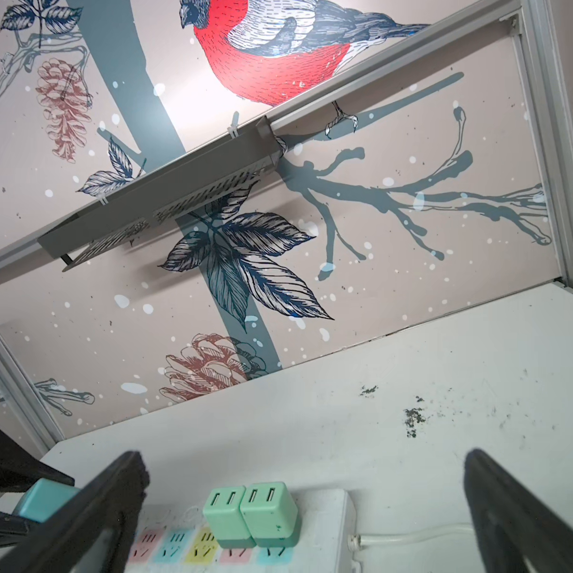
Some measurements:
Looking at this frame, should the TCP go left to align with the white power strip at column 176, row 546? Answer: yes
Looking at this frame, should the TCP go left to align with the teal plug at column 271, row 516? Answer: yes
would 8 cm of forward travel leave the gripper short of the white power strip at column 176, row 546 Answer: yes
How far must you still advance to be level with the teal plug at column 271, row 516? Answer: approximately 9.7 cm
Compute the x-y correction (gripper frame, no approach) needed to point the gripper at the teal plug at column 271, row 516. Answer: left: 2.5 cm and down: 20.0 cm
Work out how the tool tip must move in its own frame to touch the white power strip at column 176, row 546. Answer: left: 13.0 cm, down: 29.2 cm and forward: 12.2 cm
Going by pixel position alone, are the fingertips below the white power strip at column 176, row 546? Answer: no
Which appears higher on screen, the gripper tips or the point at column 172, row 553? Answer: the gripper tips
